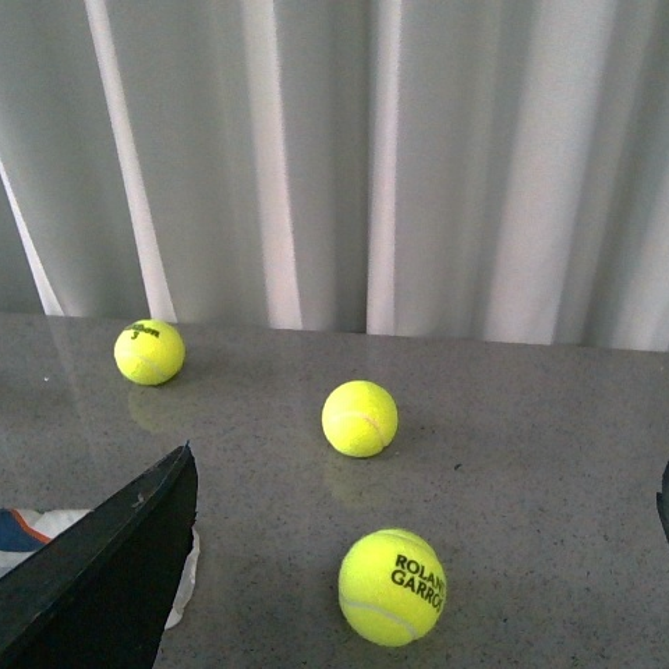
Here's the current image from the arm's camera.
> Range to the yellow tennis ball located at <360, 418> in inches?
18.7
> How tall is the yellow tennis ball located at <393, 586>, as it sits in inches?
2.5
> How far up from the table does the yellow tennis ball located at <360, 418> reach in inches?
2.5
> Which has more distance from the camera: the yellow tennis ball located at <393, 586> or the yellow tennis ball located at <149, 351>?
yellow tennis ball located at <149, 351>
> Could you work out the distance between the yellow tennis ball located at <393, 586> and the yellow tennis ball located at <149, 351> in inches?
14.0
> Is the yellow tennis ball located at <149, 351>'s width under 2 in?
nope
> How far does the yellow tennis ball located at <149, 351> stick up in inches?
2.7
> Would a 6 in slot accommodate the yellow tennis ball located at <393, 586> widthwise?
yep
